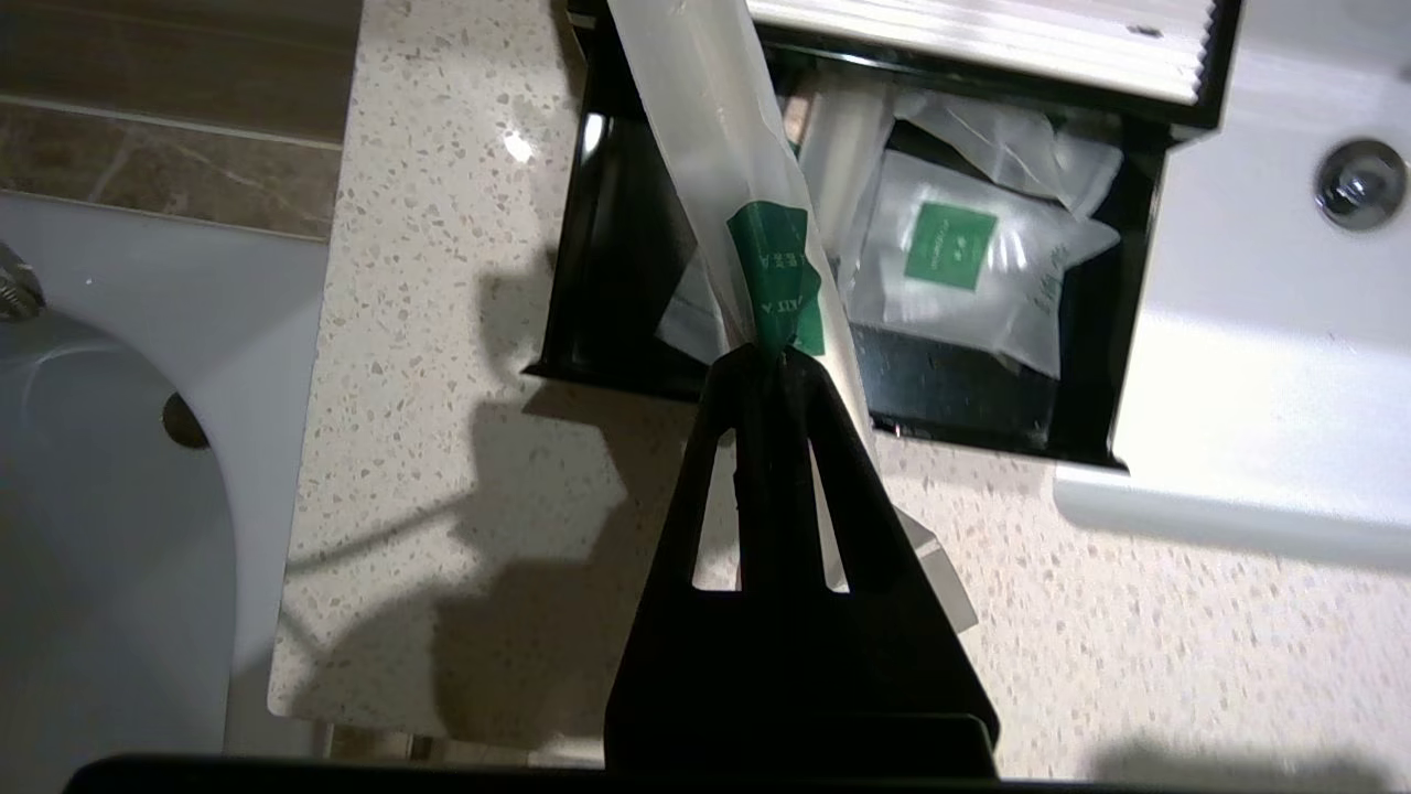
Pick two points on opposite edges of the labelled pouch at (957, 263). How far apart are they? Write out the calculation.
True size: about 7.7 cm
Endpoints: (867, 233), (1059, 298)
Size in the image = sqrt((1059 - 867)^2 + (298 - 233)^2) = 203 px
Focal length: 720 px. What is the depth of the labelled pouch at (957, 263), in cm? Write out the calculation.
Distance from the camera = focal length * true size / size in the image = 720 * 7.7 / 203 = 27.3 cm
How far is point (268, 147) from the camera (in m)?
0.538
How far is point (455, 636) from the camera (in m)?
0.300
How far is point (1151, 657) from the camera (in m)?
0.305
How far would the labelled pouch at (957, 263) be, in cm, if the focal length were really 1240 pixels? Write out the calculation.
Distance from the camera = focal length * true size / size in the image = 1240 * 7.7 / 203 = 47.0 cm
